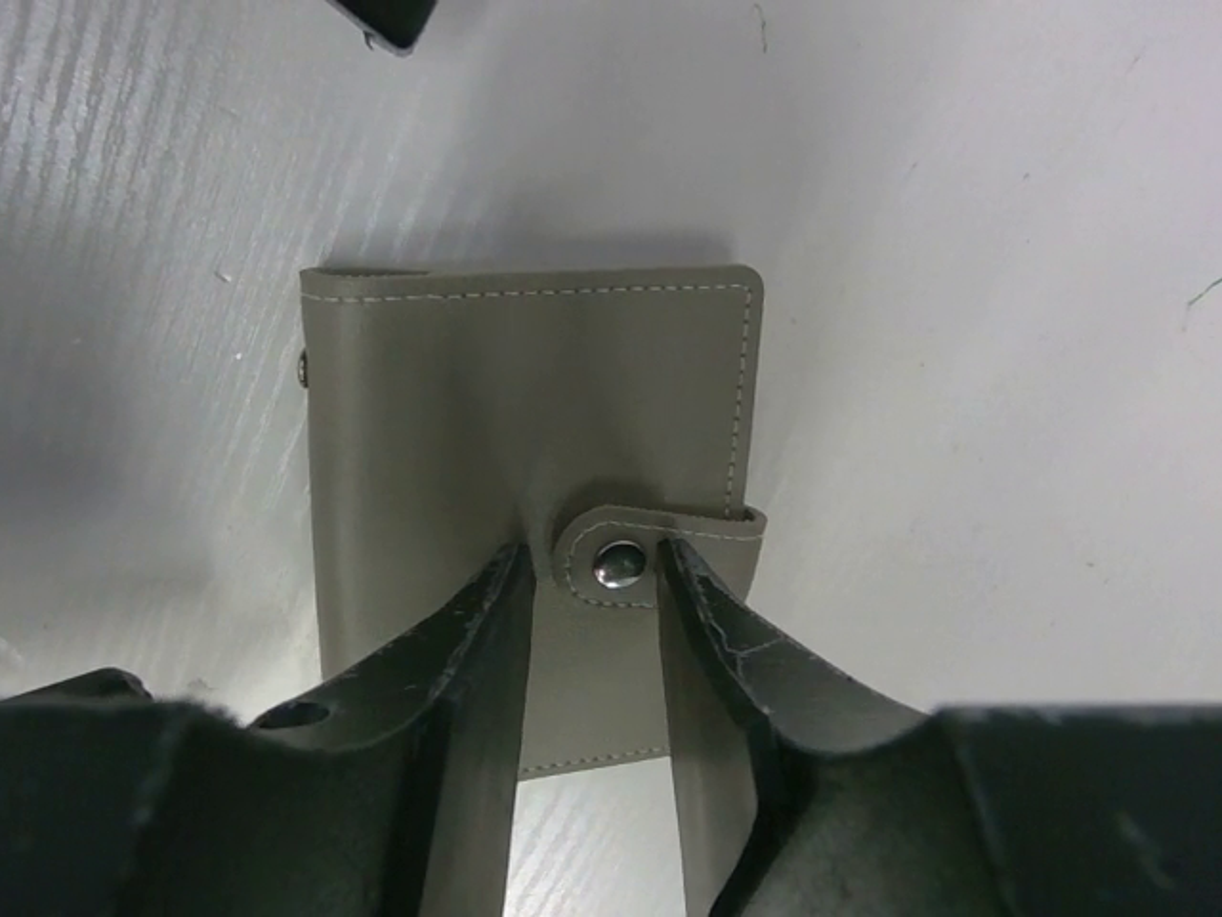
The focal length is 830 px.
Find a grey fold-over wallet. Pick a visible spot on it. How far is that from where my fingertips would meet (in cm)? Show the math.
Where the fingertips would meet: at (590, 554), depth ≈ 15.0 cm
Grey fold-over wallet: at (533, 400), depth ≈ 14.0 cm
Forward = object depth − fingertip depth = 14.0 − 15.0 = -1.0 cm
Right of the fingertips ≈ -1.0 cm
Down from the fingertips ≈ -2.7 cm
Total distance = √(forward² + right² + down²) = √((-1.0)² + (-1.0)² + (-2.7)²) = 3.0 cm
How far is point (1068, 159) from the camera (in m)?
0.163
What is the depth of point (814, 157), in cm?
14.9
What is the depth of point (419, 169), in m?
0.132
